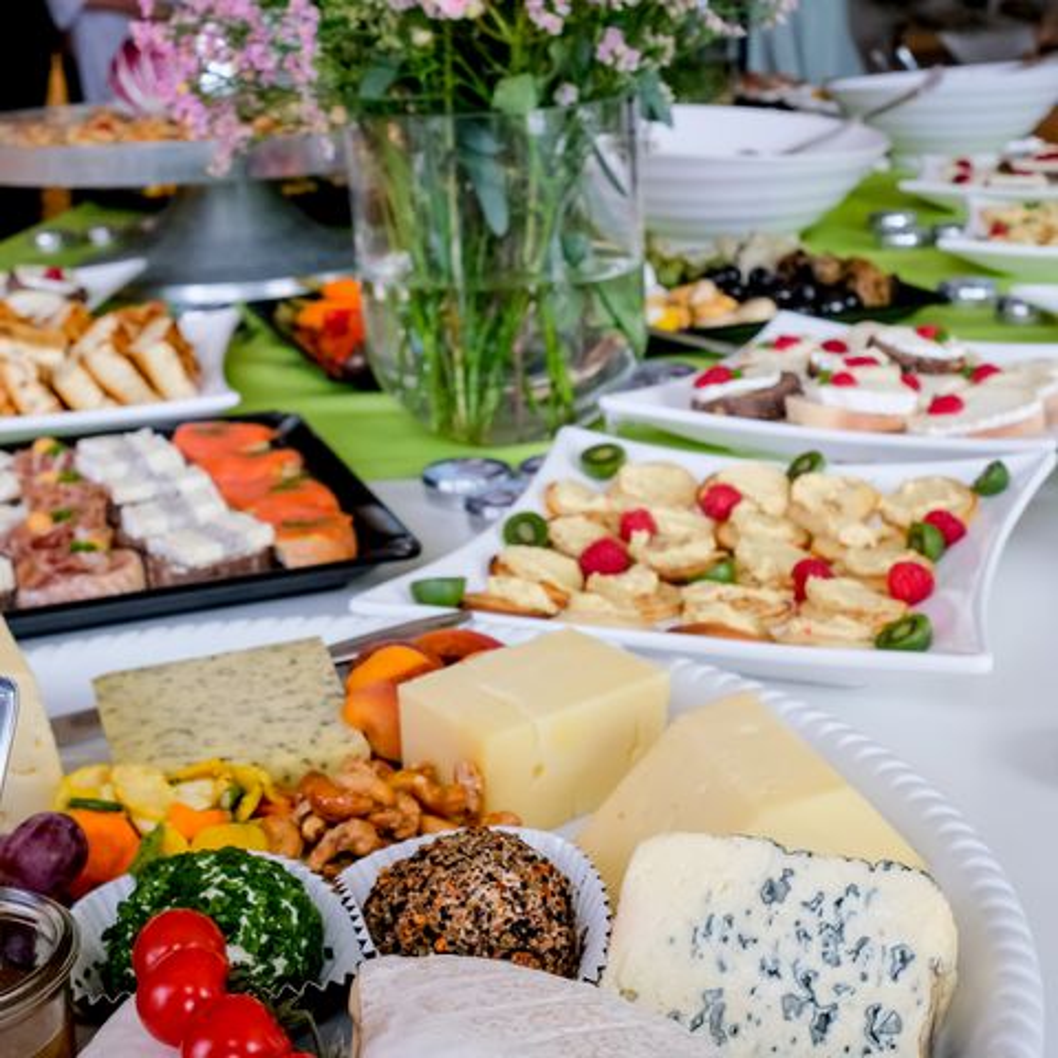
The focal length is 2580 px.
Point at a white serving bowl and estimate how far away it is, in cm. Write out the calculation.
Location: (748, 170)
Endpoints: (644, 184), (884, 153)
Apparent size = sqrt((884 - 644)^2 + (184 - 153)^2) = 242 px
Physical size ≈ 21.8 cm
Depth = focal length * physical size / apparent size = 2580 * 21.8 / 242 = 232.4 cm
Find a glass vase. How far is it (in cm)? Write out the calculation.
Location: (499, 263)
Endpoints: (494, 113), (508, 439)
Apparent size = sqrt((508 - 494)^2 + (439 - 113)^2) = 326 px
Physical size ≈ 21.9 cm
Depth = focal length * physical size / apparent size = 2580 * 21.9 / 326 = 173.3 cm
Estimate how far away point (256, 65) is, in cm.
162.3
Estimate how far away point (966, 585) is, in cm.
149.3
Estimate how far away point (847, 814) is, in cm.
120.1
